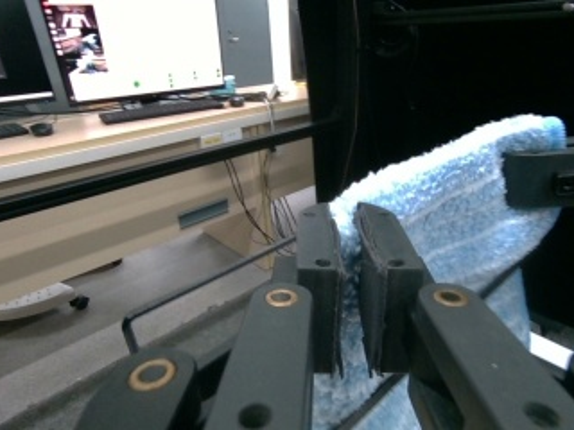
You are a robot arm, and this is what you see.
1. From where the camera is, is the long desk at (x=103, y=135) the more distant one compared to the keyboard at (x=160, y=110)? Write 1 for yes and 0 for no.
0
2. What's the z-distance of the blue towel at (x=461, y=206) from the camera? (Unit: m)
It's 0.15 metres away.
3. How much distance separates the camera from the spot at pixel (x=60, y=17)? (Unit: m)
The depth is 1.31 metres.
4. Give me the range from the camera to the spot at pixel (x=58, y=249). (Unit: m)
Close to 1.21 metres.
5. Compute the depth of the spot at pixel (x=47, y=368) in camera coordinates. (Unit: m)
About 1.34 metres.
